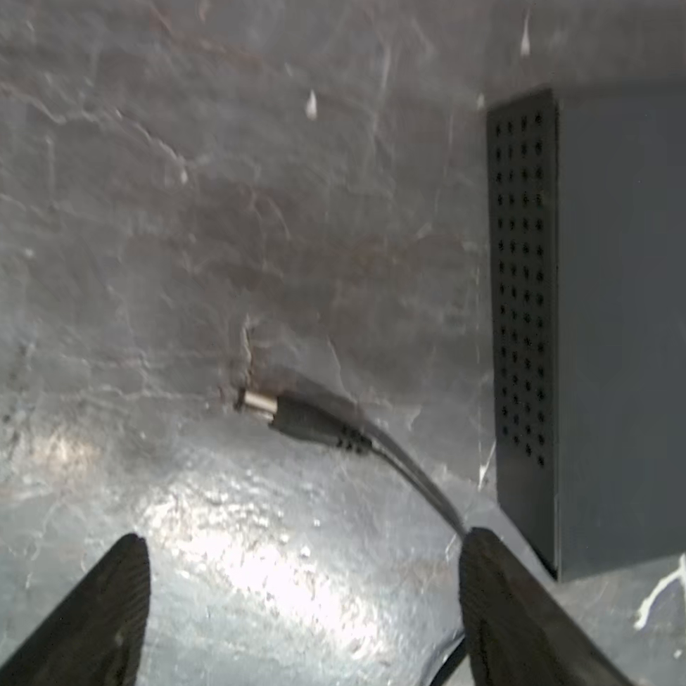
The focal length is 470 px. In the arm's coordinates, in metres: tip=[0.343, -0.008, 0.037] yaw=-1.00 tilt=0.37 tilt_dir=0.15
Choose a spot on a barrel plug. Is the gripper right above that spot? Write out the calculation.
Barrel plug: at (290, 411)
Where the gripper would land: (283, 494)
Gap right in the image ≈ 0.003 m
Gap up in the image ≈ 0.021 m
Image right, in the arm's axes = (cos(yaw), sin(yaw)) = (cos(-1.00), sin(-1.00)) = (0.540, -0.841)
Image up, in the arm's axes = (-sin(yaw), cos(yaw)) = (0.841, 0.540)
Move = gap right × image right + gap up × image up = 0.003 × (0.540, -0.841) + 0.021 × (0.841, 0.540) = (0.019, 0.009) m
Goal = tip + move = (0.343, -0.008) + (0.019, 0.009) = (0.362, 0.001) m
Distance to move = √(0.019² + 0.009²) = 0.021 m
Lined up (within 0.02 m)? 0.021 ≥ 0.02, so no
